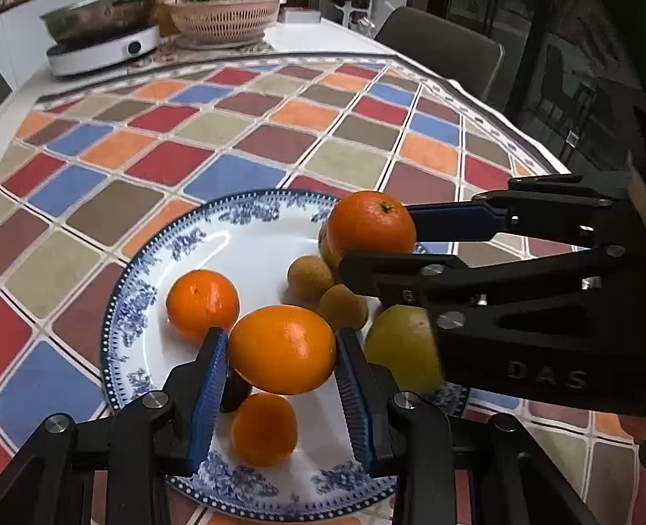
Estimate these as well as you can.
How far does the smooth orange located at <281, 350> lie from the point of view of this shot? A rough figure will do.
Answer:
4 in.
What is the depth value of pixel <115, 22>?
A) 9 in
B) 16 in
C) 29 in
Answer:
B
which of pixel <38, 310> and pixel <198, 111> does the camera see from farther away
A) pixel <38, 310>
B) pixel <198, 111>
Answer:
B
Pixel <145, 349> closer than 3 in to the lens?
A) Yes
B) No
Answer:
B
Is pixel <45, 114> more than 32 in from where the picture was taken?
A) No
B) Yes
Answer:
A
